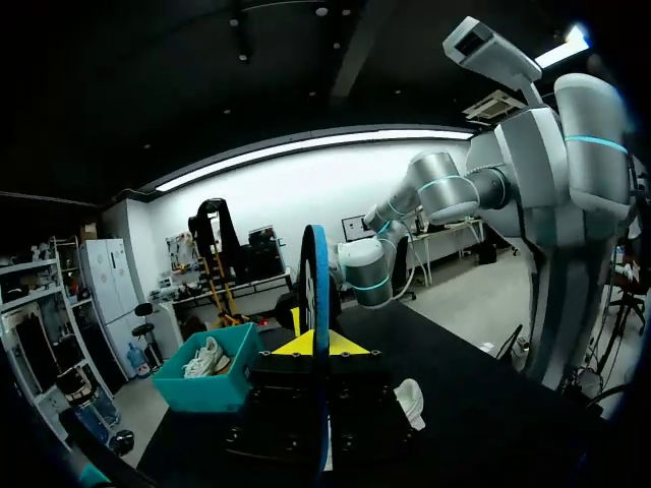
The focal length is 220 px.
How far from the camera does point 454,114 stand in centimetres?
307.6

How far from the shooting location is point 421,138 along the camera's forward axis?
3.432 meters

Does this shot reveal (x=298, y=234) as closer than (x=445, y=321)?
No

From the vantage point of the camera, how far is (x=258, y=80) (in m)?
2.034

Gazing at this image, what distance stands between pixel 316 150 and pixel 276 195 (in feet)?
3.276

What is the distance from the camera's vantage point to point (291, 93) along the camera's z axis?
8.181 feet

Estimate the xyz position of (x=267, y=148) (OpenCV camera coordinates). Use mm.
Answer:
(-794, -1404, 2706)

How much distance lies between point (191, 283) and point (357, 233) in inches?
109.30

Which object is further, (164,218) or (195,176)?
(164,218)

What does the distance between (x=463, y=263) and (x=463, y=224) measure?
0.735m

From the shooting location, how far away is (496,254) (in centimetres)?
313.5

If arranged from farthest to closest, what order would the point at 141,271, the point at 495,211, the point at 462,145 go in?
the point at 462,145
the point at 141,271
the point at 495,211

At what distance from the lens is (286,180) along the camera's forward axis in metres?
3.199

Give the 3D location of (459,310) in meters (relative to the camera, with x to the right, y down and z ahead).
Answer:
(1.489, 0.675, 1.956)

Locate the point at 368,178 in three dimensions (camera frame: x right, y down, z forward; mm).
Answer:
(740, -1166, 3355)

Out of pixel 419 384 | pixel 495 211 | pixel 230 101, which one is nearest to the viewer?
pixel 419 384

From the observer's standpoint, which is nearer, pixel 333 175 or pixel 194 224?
pixel 194 224

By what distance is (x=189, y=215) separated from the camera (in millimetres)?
3024

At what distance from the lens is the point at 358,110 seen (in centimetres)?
288.4

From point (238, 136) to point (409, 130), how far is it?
8.767ft

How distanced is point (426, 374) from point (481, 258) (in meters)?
3.552

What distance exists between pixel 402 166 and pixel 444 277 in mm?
2026

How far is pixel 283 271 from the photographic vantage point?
283.8cm
